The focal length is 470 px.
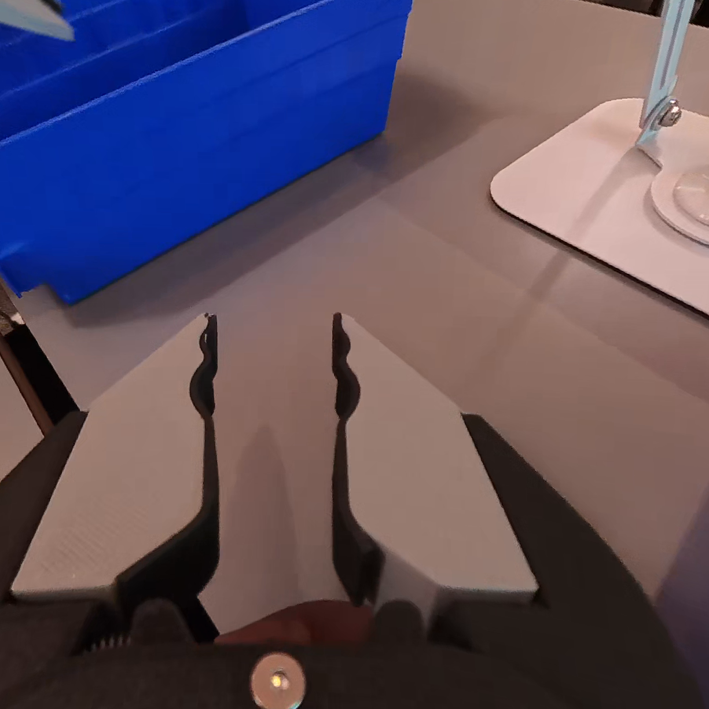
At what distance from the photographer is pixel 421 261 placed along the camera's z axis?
287 mm

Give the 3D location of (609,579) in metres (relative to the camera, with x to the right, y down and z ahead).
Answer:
(0.034, 0.031, 0.071)

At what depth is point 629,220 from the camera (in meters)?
0.304

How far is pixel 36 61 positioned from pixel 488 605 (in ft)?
1.459

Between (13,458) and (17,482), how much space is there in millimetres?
175

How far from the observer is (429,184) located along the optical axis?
33.1cm

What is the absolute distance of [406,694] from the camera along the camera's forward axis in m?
0.050

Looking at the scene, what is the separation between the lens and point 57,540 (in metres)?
0.061

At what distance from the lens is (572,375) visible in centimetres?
24.2

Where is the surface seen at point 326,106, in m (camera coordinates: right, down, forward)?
(-0.021, -0.159, 0.303)

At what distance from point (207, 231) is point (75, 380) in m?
0.130

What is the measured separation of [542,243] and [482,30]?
298mm

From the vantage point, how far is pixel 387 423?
0.094 meters

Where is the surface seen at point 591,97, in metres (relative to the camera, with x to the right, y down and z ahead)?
(0.174, -0.194, 0.394)

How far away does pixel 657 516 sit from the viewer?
0.669 feet

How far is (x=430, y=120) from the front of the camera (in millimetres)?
381

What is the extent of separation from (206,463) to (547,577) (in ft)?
0.177
